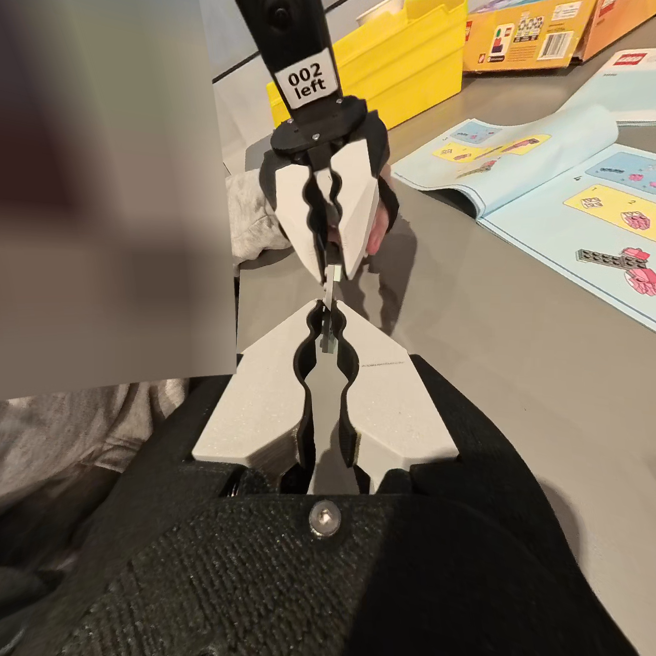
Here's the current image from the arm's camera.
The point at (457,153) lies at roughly 13 inches from the camera.
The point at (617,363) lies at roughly 6 inches from the camera.
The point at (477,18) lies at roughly 15 inches from the camera.
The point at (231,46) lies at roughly 83 inches from the camera.
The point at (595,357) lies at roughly 6 inches from the camera.
